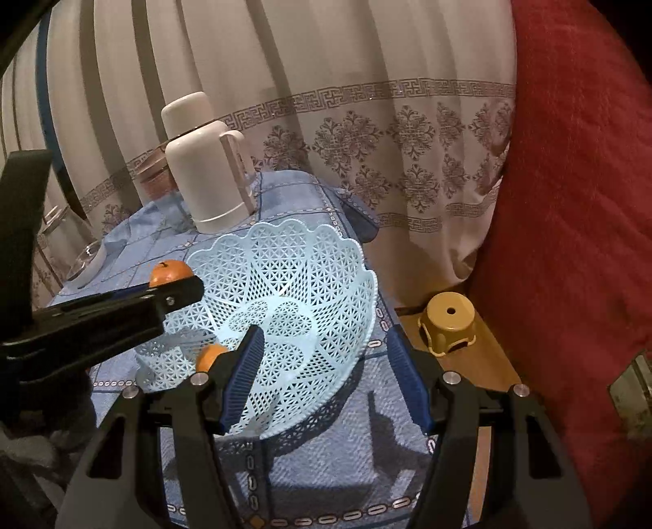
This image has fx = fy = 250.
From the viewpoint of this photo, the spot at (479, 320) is 0.932 meters away.
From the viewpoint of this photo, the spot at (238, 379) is 0.083 meters away.
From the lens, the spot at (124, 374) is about 0.206 meters away.
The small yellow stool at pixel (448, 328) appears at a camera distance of 0.817 meters.
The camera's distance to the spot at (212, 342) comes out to 0.227 meters.
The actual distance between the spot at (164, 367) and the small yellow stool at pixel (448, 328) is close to 0.889 meters.
